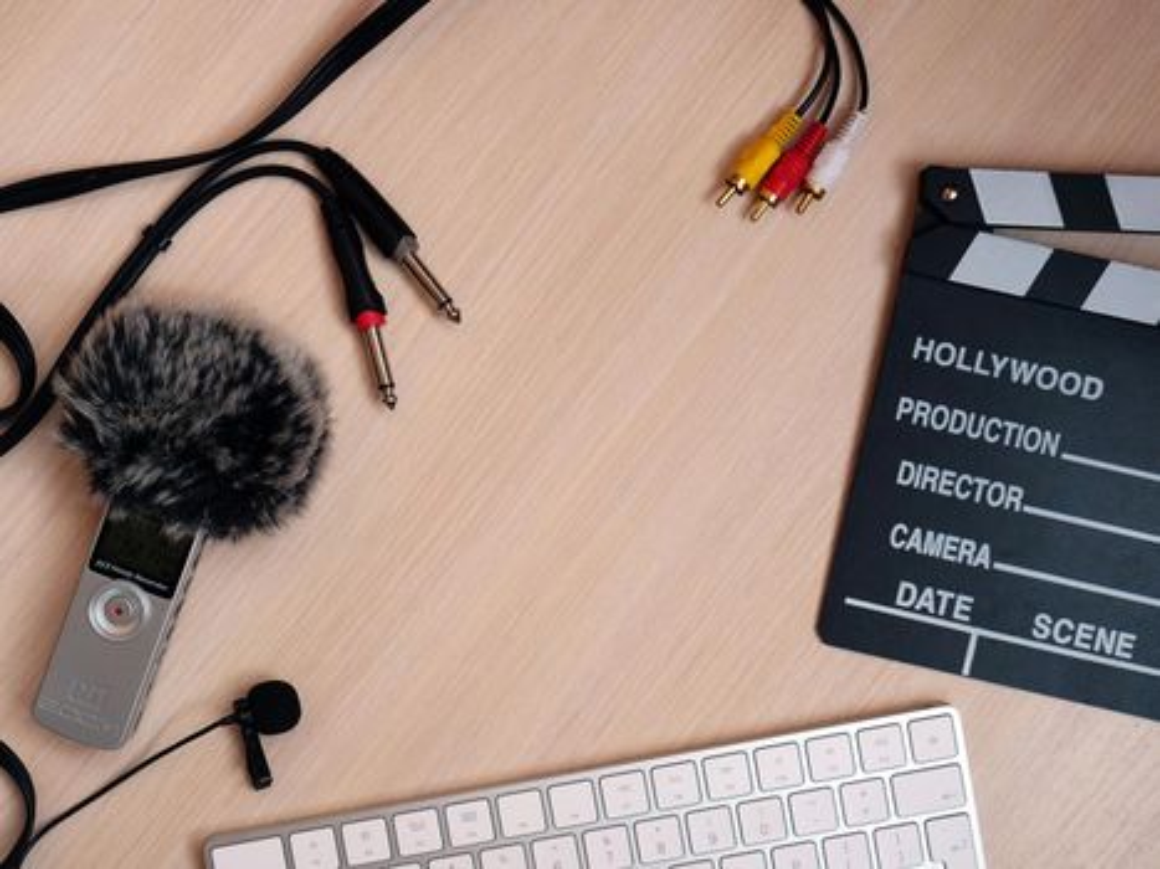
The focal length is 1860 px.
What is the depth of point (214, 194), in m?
0.662
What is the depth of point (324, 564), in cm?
66.3
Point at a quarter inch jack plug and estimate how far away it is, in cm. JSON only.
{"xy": [361, 296], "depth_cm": 65.4}
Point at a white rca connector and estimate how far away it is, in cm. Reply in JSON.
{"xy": [833, 160], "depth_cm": 66.7}
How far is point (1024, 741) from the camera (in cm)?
67.5
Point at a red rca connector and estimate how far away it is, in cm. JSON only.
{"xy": [791, 170], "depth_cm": 66.6}
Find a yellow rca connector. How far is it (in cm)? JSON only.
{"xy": [761, 157], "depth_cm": 66.4}
